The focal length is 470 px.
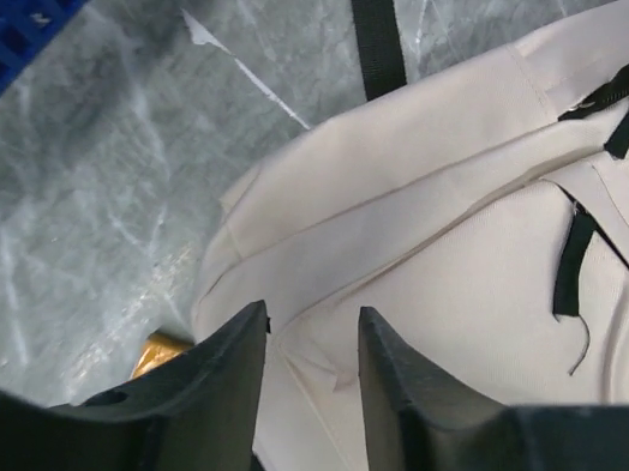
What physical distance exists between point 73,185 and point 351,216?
146 millimetres

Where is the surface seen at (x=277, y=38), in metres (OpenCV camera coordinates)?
(-0.020, -0.109, 0.266)

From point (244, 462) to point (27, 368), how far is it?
0.608 feet

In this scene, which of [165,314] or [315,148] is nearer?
[315,148]

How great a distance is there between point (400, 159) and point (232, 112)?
9.8cm

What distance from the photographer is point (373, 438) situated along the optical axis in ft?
0.31

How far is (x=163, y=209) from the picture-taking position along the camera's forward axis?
0.836ft

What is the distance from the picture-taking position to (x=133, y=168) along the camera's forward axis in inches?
9.97

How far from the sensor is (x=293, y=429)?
22.4 centimetres

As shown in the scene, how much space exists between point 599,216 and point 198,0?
0.24 m

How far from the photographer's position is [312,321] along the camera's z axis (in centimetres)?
21.8

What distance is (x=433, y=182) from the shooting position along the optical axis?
8.74 inches

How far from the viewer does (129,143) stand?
0.831ft

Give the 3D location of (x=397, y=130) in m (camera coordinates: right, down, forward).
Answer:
(0.040, -0.050, 0.225)

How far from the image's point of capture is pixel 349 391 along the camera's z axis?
22.2 cm

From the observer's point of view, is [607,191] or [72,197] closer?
[607,191]

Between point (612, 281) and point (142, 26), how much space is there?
0.909 ft

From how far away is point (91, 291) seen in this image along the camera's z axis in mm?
248

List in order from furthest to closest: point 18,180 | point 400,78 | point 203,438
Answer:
1. point 400,78
2. point 18,180
3. point 203,438

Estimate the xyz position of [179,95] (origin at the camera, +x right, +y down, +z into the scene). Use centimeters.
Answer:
(-7.2, -7.5, 25.8)

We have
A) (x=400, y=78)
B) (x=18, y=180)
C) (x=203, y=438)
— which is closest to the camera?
(x=203, y=438)

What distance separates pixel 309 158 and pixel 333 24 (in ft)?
0.33
